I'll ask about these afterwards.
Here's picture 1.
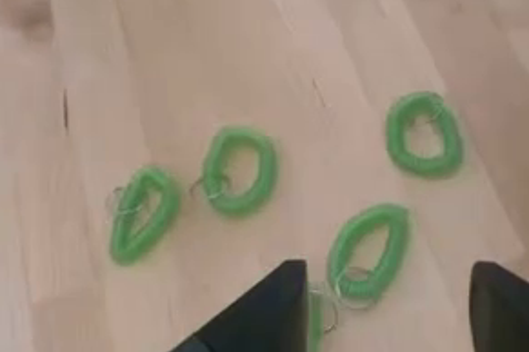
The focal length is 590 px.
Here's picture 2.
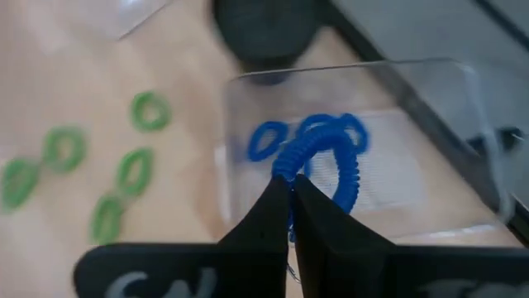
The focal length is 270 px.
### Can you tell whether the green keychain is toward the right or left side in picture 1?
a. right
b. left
a. right

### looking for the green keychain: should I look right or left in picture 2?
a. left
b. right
a. left

